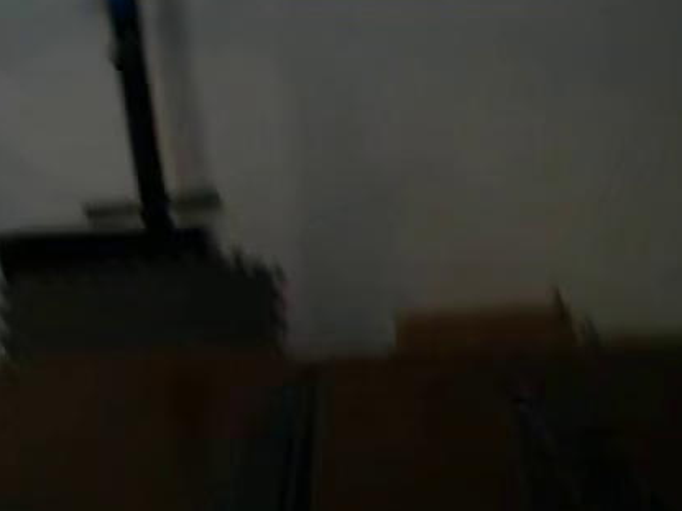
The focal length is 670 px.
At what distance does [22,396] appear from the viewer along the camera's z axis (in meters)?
0.44

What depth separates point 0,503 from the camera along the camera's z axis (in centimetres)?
34.4

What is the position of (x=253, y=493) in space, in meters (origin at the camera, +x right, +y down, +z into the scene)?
(-0.010, 0.027, 0.074)

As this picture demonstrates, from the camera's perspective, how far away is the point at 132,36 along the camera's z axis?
1.05m

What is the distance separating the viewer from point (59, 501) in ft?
1.13

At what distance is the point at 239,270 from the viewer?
1.16m

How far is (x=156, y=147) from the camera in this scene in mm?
1131

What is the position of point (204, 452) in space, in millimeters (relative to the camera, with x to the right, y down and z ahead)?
(-79, 115, 379)

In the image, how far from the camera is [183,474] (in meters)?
0.36

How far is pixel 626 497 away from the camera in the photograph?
0.08 m

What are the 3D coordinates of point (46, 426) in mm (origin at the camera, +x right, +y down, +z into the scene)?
(-185, 108, 410)

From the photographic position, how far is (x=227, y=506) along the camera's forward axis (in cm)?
7.2
